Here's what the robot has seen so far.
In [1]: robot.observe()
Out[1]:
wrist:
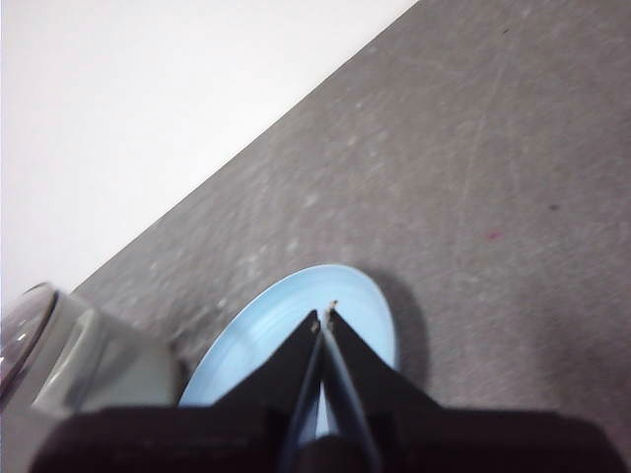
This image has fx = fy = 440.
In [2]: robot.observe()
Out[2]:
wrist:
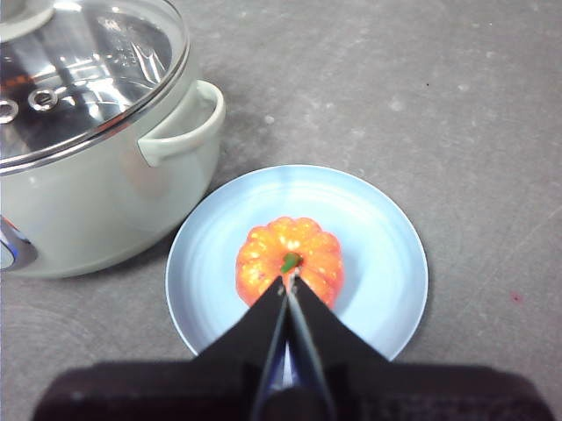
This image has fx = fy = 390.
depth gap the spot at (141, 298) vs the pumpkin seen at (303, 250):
45 mm
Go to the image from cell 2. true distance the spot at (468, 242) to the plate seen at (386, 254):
73 mm
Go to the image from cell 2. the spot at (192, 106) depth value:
289 mm
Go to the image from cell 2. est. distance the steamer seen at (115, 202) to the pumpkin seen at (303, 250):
131 mm
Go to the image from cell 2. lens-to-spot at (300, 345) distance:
96 mm
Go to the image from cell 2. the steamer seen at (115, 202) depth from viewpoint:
266 mm
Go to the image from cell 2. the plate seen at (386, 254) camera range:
329 mm
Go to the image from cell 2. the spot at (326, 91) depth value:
471 mm
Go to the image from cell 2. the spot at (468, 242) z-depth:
340 mm
